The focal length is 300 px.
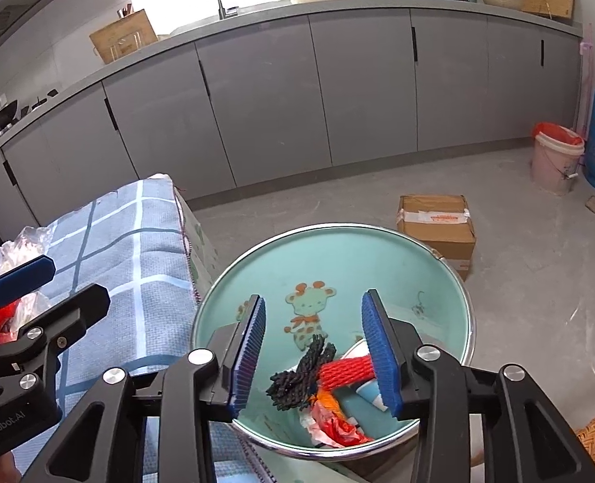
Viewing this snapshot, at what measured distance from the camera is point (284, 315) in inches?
13.37

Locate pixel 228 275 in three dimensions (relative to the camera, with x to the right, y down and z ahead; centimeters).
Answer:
(-6.4, 3.1, 26.9)

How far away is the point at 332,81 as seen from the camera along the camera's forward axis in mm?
1003

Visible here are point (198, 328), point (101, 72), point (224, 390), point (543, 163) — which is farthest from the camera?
point (543, 163)

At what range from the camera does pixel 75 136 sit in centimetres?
97.9

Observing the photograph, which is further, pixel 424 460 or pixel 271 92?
pixel 271 92

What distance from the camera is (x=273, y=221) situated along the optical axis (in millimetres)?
1161

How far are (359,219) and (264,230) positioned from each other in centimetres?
36.1

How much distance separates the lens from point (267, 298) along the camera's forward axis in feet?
1.025

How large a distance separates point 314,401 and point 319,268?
159 millimetres

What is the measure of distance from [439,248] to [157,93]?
3.630 feet

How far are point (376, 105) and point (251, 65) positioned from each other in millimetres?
518

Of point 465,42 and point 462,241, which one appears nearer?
point 462,241

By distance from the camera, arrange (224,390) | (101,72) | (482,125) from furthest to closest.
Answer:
(482,125), (101,72), (224,390)

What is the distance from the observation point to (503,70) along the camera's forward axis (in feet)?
3.149

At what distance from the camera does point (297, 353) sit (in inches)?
14.91

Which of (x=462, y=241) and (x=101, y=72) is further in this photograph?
(x=101, y=72)

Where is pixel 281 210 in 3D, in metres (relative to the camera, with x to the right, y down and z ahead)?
(-0.065, -0.127, 1.206)

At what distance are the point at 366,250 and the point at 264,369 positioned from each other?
7.26 inches

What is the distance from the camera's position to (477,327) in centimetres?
64.8

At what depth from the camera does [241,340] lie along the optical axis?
0.298 ft

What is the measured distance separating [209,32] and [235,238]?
78.3 cm

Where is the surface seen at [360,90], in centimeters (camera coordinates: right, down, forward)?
(24.4, -58.7, 103.0)
